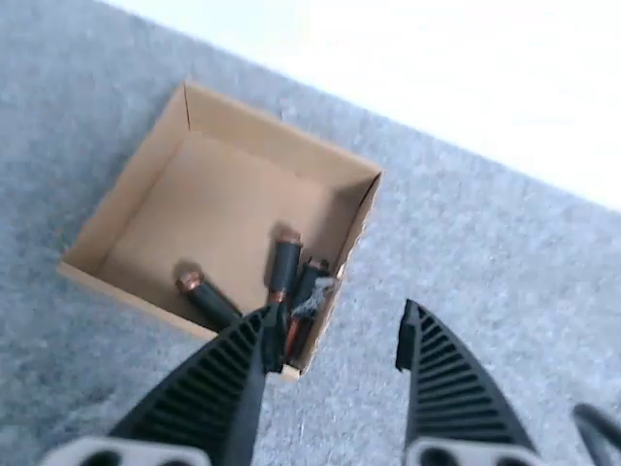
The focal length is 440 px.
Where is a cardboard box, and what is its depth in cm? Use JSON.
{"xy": [220, 174], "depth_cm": 34.1}
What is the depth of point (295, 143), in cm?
31.3
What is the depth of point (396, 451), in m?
0.29
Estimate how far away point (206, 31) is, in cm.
37.8
